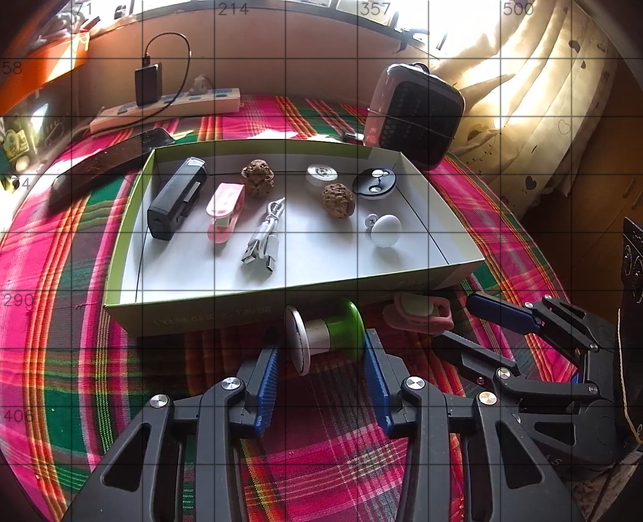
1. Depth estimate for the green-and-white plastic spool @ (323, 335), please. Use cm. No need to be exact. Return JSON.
{"result_cm": 11}
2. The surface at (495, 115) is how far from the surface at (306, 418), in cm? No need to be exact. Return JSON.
{"result_cm": 72}
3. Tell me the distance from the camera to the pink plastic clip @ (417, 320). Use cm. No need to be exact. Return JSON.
{"result_cm": 13}
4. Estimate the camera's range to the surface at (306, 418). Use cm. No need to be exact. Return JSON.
{"result_cm": 11}
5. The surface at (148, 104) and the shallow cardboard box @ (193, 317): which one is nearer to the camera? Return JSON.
{"result": "shallow cardboard box @ (193, 317)"}
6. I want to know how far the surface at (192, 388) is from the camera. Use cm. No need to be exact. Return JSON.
{"result_cm": 10}
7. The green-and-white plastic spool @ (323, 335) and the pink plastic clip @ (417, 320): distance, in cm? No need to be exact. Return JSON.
{"result_cm": 6}
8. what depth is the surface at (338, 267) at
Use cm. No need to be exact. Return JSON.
{"result_cm": 16}
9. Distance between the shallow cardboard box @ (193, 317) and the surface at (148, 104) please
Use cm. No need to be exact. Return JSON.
{"result_cm": 37}
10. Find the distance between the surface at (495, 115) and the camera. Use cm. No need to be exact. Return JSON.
{"result_cm": 41}
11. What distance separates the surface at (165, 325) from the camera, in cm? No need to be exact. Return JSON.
{"result_cm": 10}
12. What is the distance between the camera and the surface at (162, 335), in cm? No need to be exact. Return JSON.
{"result_cm": 11}
